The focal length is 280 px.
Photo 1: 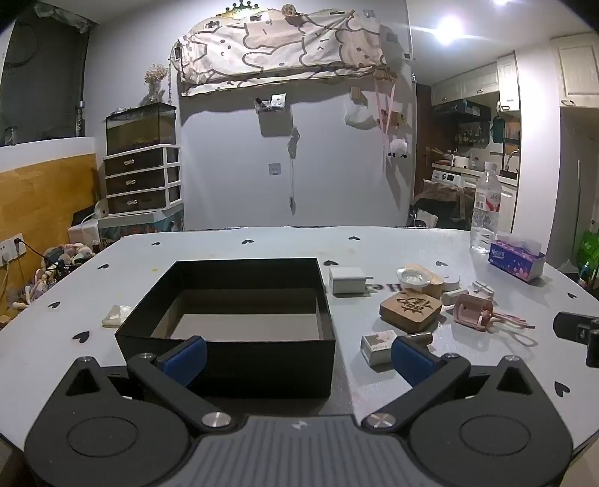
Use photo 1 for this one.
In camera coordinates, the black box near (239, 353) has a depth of 8.4 inches.
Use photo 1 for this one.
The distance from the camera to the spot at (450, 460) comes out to 1.6 inches.
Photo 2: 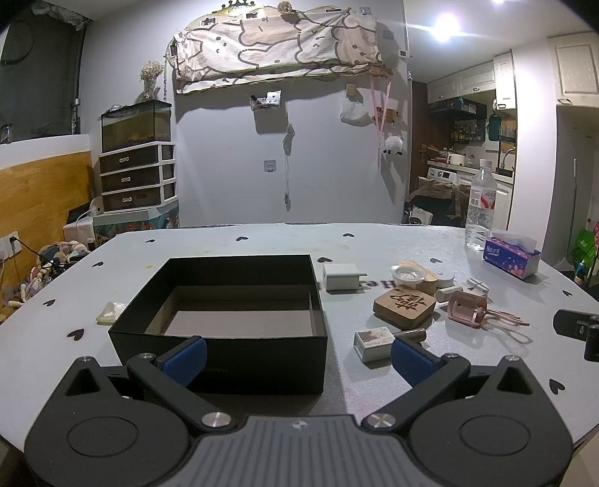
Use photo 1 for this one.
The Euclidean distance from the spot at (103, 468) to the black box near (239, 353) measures 7.1 inches.
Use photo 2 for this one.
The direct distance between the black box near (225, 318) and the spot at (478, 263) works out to 21.0 inches.
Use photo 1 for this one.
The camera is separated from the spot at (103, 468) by 1.4 inches.
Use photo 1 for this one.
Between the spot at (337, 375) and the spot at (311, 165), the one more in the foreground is the spot at (337, 375).
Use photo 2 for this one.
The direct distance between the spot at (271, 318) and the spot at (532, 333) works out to 15.1 inches.
